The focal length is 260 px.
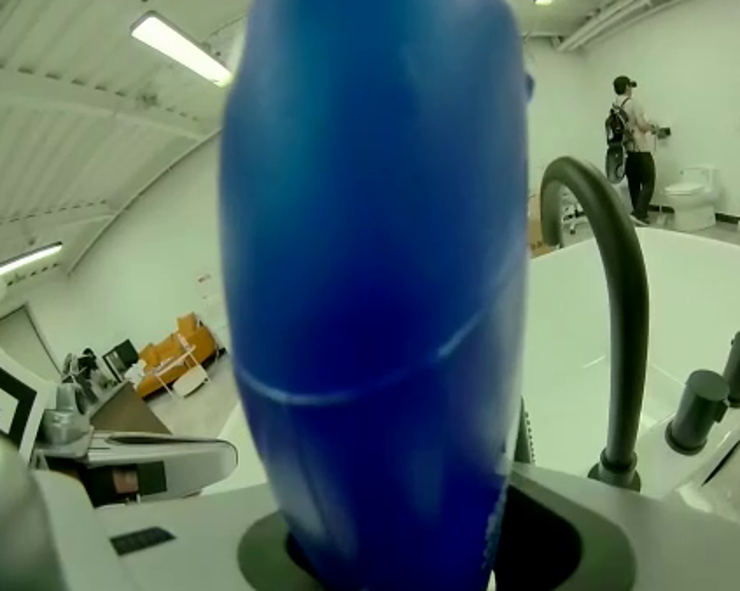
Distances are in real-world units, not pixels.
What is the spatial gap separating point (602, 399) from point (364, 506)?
95.3 centimetres

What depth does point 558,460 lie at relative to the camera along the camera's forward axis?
1.699 feet

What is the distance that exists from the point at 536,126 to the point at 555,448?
12.460 feet

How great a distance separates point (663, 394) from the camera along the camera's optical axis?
0.450 meters

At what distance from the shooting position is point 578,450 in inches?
20.02

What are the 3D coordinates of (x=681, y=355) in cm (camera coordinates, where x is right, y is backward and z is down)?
(91.0, -42.7, 14.7)

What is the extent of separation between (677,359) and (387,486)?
0.994 m

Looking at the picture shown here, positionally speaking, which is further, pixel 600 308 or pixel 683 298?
pixel 600 308

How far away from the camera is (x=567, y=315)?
732 mm

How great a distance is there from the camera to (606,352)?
0.722 m

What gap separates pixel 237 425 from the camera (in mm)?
596

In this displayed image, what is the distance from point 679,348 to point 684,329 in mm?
65

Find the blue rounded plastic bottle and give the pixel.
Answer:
(378,245)

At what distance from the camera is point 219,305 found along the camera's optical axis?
10.929 feet

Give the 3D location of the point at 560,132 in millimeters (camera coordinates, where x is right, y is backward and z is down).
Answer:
(2343, -2703, -2314)

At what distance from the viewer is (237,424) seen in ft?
1.973
